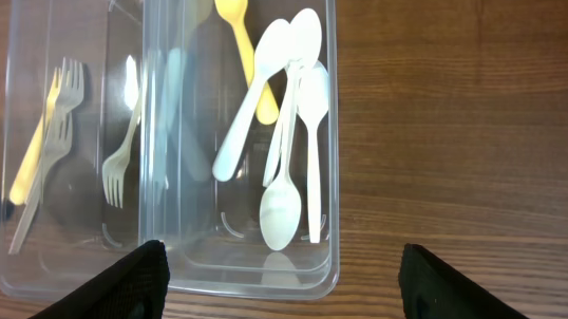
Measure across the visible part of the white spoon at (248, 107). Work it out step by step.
Actual span ≈ 16.1 cm
Edges: (218, 180), (286, 21)
Span in pixels = √((286 − 218)² + (180 − 21)²) = 173 px
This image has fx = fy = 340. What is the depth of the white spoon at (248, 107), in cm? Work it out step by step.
Depth = focal length × actual span / span in pixels = 340 × 16.1 / 173 = 31.6 cm
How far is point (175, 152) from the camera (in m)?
0.310
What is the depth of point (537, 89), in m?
0.284
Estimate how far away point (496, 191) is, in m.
0.282
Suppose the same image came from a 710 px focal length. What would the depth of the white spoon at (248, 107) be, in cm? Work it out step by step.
Depth = focal length × actual span / span in pixels = 710 × 16.1 / 173 = 66.1 cm
